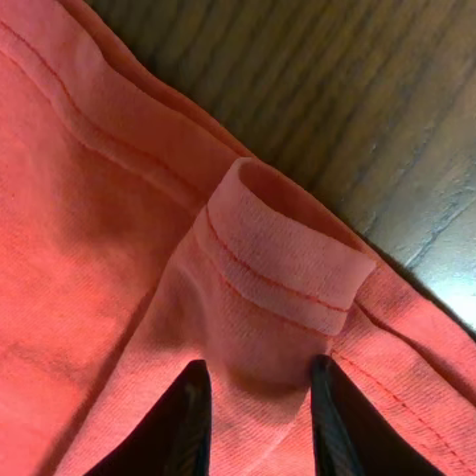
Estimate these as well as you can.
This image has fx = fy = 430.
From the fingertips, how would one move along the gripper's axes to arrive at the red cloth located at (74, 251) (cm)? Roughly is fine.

5 to the left, 2 up and 3 forward

